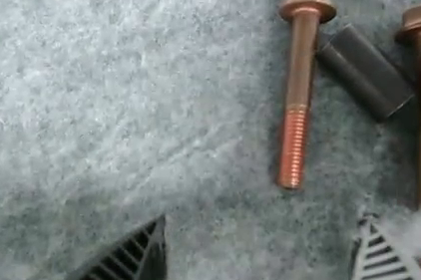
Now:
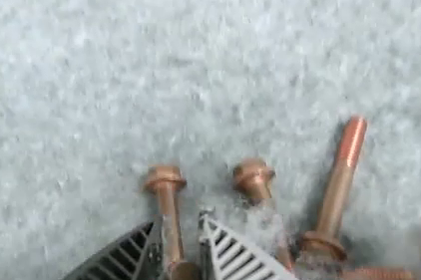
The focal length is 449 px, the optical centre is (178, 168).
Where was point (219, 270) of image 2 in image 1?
on the gripper
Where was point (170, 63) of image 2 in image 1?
out of view
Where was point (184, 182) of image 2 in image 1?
[332, 12]
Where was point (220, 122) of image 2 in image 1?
out of view
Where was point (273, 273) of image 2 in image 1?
on the gripper
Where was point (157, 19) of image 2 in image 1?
out of view
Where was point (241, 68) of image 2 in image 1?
out of view
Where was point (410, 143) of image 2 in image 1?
out of view
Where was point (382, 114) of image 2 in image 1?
out of view
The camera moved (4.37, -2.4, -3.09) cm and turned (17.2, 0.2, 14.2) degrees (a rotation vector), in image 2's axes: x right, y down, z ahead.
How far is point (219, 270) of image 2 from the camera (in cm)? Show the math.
Same point in image 1: it moves with the camera, so can't triangulate
Estimated depth ≈ 10.8 cm
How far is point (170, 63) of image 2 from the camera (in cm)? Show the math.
Same point in image 1: out of view, so can't triangulate
Estimated depth ≈ 25.2 cm
